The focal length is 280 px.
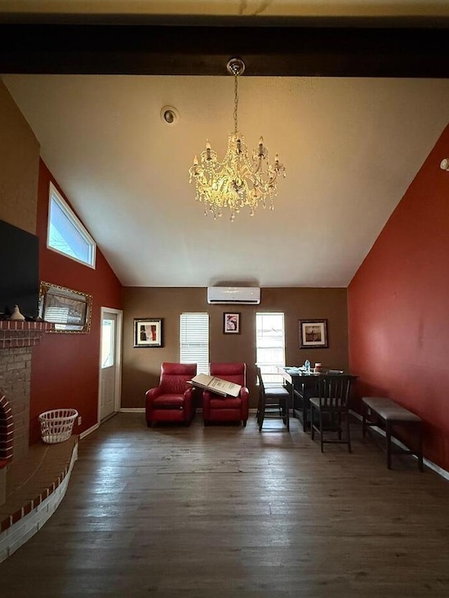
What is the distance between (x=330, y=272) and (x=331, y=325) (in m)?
1.16

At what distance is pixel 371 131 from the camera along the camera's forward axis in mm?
3242

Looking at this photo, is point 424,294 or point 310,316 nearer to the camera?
point 424,294

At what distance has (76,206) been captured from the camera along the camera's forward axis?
4.32 metres

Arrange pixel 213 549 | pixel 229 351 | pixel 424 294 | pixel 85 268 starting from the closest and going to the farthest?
pixel 213 549 < pixel 424 294 < pixel 85 268 < pixel 229 351

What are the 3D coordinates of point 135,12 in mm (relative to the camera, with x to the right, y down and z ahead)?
(-677, -2183, 2339)

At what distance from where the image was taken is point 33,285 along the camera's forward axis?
10.4ft

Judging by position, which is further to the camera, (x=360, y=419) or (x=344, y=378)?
(x=360, y=419)

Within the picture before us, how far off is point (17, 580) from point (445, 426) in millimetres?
3878

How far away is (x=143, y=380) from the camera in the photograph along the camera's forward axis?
572 cm

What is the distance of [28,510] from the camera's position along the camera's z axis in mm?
2103

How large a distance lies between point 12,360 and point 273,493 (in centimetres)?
295

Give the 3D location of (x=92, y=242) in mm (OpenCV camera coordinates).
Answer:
(-2201, -918, 4880)

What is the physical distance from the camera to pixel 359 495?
2.47 meters

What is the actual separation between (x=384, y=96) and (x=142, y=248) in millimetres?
3887

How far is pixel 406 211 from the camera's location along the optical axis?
3756mm

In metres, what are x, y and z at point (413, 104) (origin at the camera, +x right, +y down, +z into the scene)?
(1.99, -2.02, 2.98)

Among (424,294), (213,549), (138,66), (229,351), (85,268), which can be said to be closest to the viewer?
(213,549)

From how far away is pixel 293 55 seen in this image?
240 centimetres

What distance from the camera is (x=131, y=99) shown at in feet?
10.3

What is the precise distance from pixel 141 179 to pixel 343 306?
4490 mm

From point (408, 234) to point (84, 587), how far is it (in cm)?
471

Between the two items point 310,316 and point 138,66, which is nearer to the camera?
point 138,66
